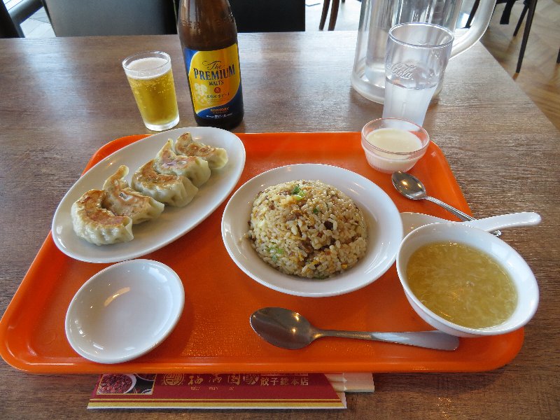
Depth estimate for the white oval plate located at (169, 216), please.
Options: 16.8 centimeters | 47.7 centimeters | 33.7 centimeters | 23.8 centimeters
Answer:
47.7 centimeters
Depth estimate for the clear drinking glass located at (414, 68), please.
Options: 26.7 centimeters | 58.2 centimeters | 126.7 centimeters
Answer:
58.2 centimeters
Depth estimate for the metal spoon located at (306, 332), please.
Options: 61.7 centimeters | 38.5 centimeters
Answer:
38.5 centimeters
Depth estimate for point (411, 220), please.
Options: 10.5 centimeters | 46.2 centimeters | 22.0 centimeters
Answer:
46.2 centimeters
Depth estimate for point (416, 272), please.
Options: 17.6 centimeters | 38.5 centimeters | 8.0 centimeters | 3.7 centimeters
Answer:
38.5 centimeters
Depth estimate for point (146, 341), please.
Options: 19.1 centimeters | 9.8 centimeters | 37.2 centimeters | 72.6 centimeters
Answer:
37.2 centimeters
